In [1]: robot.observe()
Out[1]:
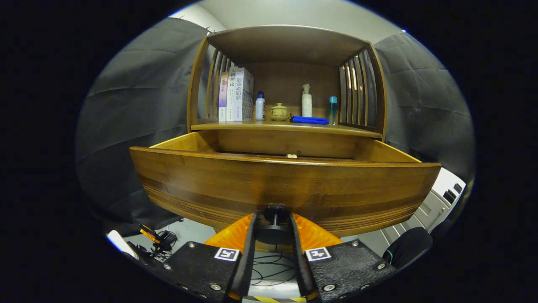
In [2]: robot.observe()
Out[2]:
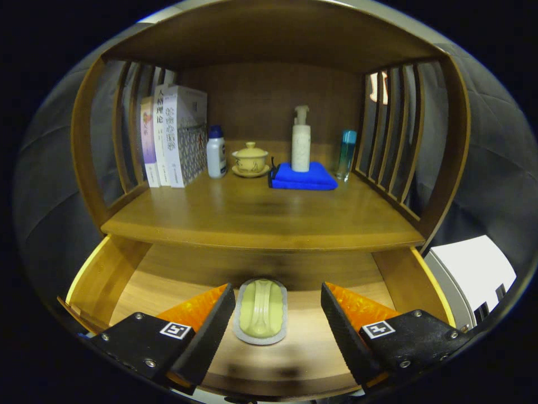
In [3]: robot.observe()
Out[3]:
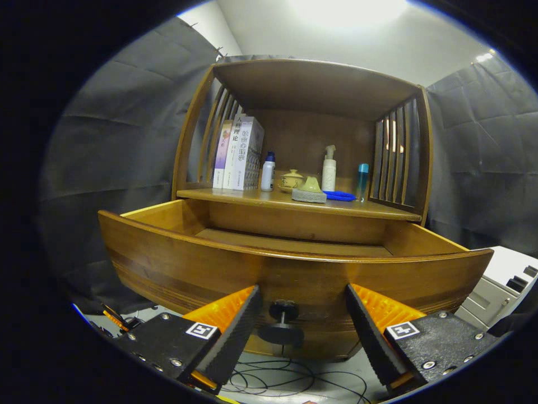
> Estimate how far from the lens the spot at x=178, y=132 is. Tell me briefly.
Approximately 93.1 centimeters.
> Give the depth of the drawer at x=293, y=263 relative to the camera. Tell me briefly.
Approximately 13.1 centimeters.
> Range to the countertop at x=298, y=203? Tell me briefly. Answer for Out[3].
33.7 centimeters from the camera.
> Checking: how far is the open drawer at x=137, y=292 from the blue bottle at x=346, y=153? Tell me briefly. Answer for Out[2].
About 55.5 centimeters apart.
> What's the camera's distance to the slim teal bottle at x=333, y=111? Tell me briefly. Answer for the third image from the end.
I'd estimate 51.7 centimeters.
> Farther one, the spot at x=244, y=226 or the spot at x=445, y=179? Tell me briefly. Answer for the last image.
The farther one is the spot at x=445, y=179.
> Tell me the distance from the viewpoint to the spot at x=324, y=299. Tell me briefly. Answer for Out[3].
The spot at x=324, y=299 sits about 12.8 centimeters away.
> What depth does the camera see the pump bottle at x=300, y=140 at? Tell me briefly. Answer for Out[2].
The camera is 39.3 centimeters from the pump bottle at x=300, y=140.
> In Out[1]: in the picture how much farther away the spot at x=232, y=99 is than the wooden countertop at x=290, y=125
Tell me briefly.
by 15.5 centimeters
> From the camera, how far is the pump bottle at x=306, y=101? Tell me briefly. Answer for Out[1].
52.2 centimeters.
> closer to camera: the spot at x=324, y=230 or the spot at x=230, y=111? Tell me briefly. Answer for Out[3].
The closer one is the spot at x=324, y=230.
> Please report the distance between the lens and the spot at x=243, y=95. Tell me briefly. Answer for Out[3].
52.7 centimeters, roughly.
